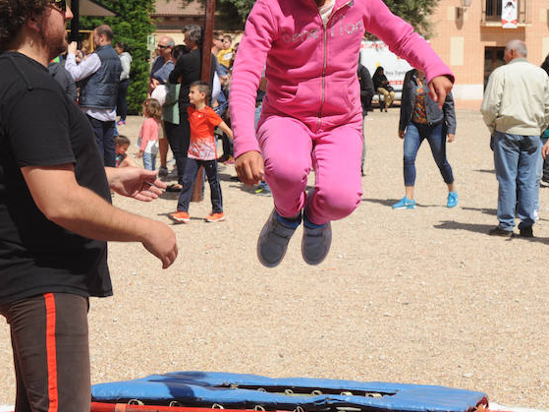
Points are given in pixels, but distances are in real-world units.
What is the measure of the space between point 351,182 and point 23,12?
1.62m

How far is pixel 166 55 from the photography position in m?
13.7

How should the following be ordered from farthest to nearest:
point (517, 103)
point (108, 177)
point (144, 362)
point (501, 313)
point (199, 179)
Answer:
point (199, 179)
point (517, 103)
point (501, 313)
point (144, 362)
point (108, 177)

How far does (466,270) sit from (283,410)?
18.8 feet

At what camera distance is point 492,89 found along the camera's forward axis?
402 inches

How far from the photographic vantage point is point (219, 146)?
1899cm

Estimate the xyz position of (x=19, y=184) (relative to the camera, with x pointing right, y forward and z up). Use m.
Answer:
(-0.75, 2.86, 0.06)

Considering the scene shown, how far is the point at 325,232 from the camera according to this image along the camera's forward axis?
4455 mm

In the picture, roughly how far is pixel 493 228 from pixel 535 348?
4353 mm

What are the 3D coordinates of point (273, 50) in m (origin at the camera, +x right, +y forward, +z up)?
(0.00, 4.04, 0.65)

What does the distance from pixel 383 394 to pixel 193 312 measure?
370cm

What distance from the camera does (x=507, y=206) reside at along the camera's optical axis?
10.4 metres

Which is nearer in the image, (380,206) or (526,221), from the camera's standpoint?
(526,221)

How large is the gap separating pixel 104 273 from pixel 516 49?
26.8 feet

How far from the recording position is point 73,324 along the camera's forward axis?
2888mm

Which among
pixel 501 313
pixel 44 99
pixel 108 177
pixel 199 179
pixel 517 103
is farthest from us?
pixel 199 179

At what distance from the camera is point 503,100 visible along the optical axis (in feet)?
33.3

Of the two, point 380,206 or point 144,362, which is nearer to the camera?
point 144,362

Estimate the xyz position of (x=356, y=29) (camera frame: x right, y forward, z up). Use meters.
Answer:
(0.34, 4.01, 0.73)

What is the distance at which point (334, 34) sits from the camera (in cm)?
397

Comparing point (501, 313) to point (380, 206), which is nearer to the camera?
point (501, 313)

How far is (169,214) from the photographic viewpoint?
11683mm

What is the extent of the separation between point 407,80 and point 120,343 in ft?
21.7
